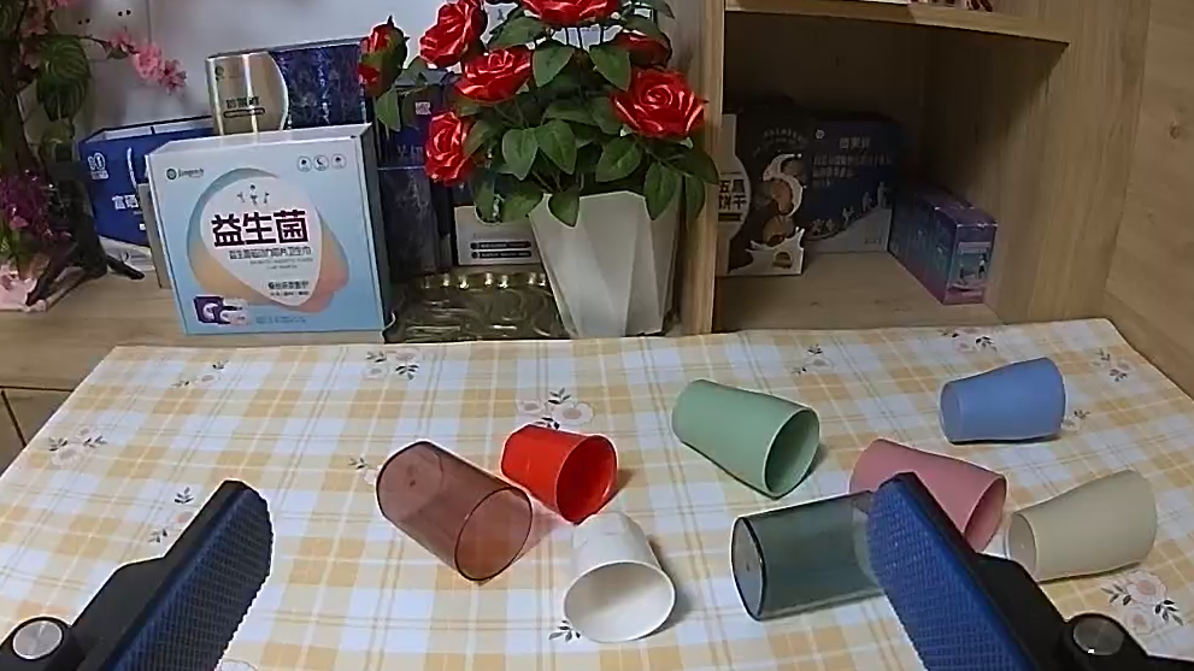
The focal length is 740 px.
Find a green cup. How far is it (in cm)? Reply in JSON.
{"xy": [746, 434], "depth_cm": 52.1}
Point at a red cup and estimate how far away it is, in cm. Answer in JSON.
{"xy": [562, 466], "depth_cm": 49.4}
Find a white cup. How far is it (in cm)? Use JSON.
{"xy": [619, 578], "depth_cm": 40.5}
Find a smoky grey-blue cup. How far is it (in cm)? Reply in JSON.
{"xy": [800, 557], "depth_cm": 40.1}
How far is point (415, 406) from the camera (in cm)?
66.3
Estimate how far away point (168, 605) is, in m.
0.076
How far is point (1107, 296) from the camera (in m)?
0.755
